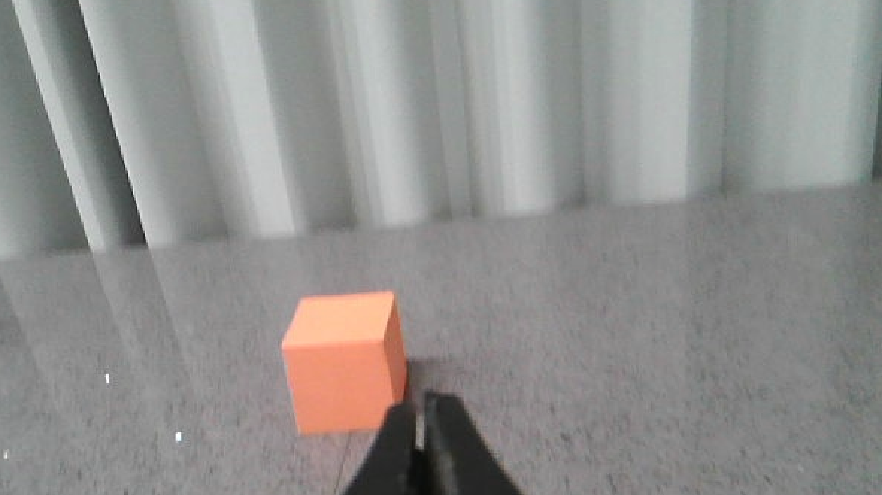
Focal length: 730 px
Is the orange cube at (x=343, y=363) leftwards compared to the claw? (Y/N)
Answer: Y
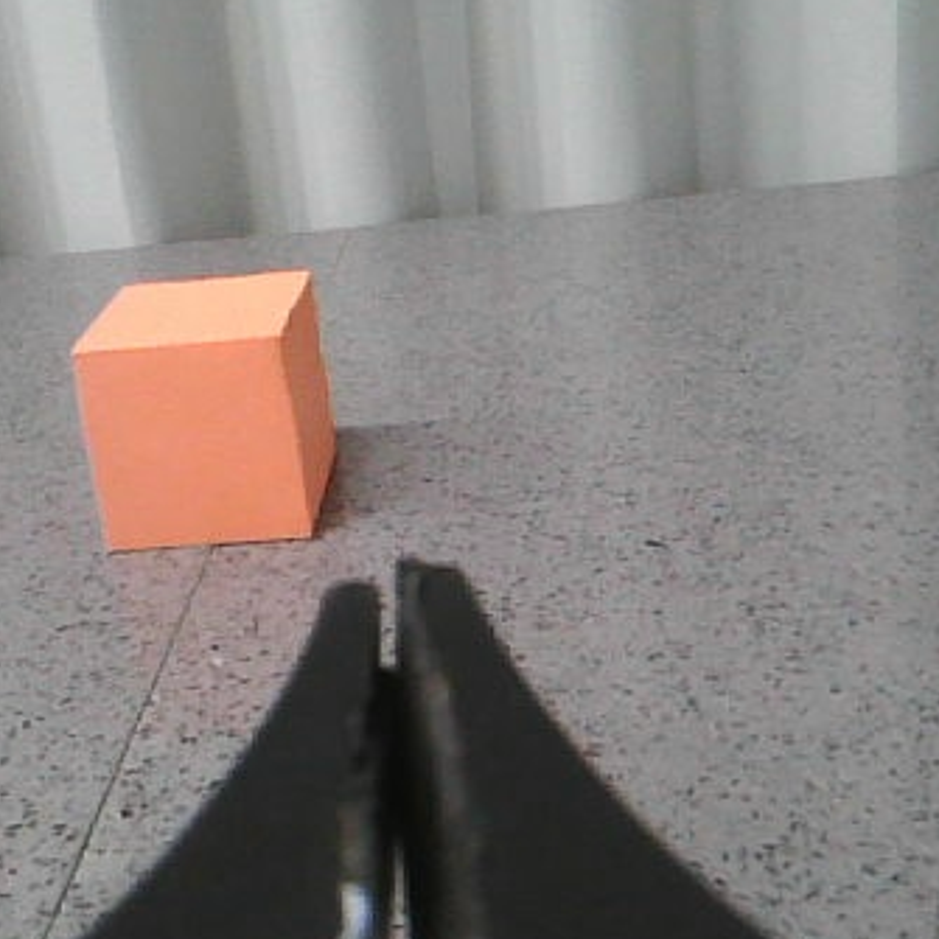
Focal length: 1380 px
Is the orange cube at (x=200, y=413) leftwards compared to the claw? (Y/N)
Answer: Y
